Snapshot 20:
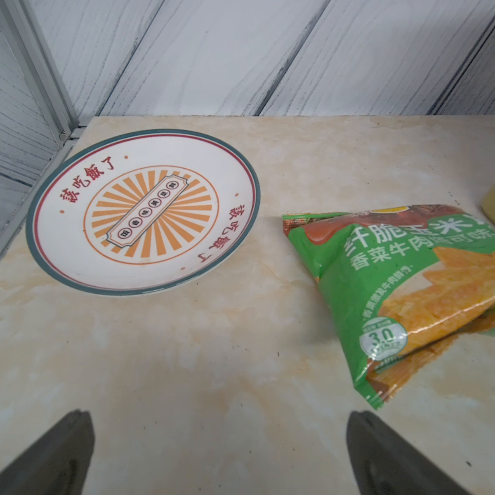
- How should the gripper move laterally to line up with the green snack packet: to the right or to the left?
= right
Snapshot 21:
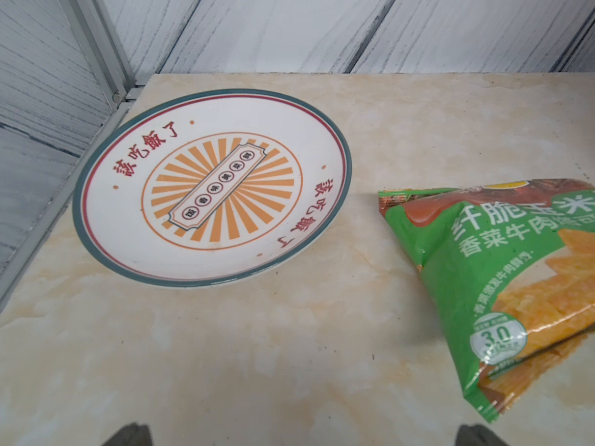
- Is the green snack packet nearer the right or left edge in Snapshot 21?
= right
